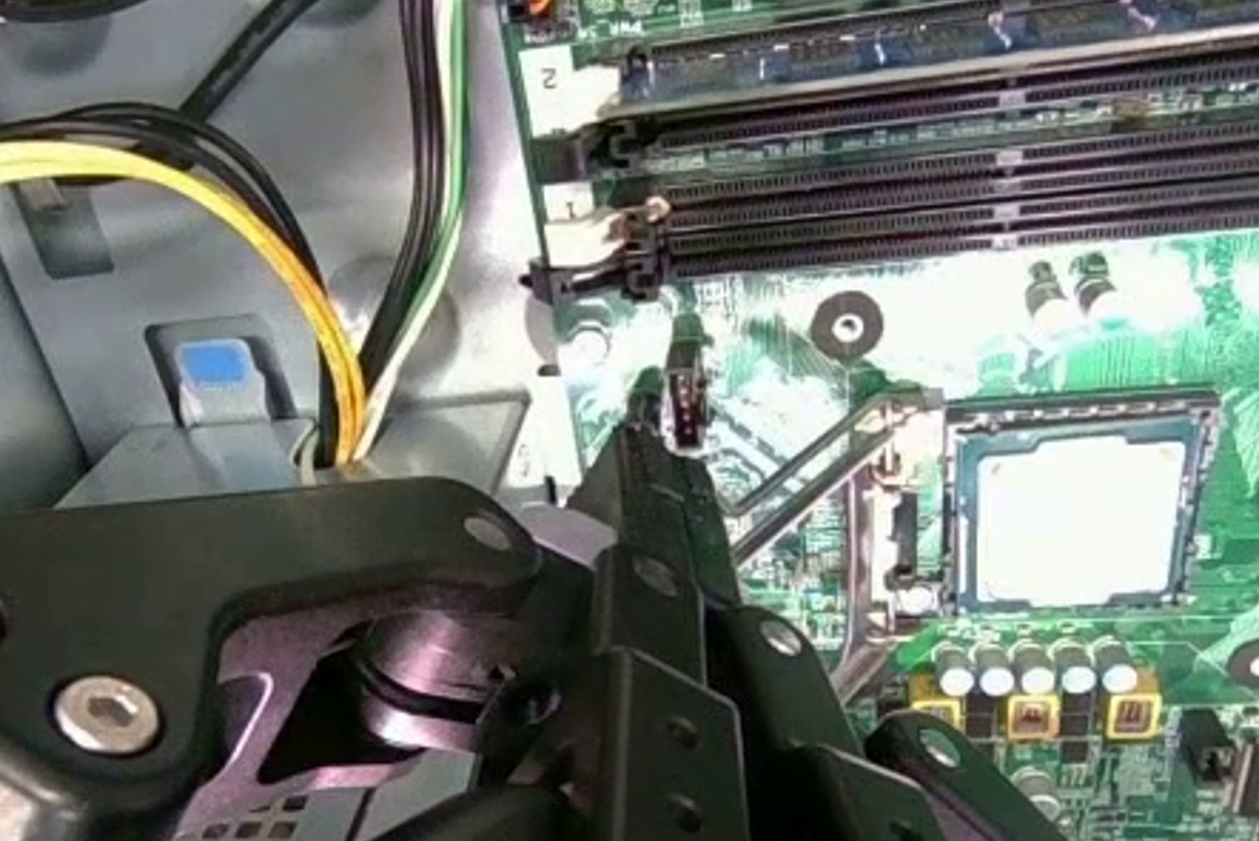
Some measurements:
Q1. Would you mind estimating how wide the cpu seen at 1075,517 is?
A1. 3.9 cm

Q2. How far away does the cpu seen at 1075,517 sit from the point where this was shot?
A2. 19.3 cm

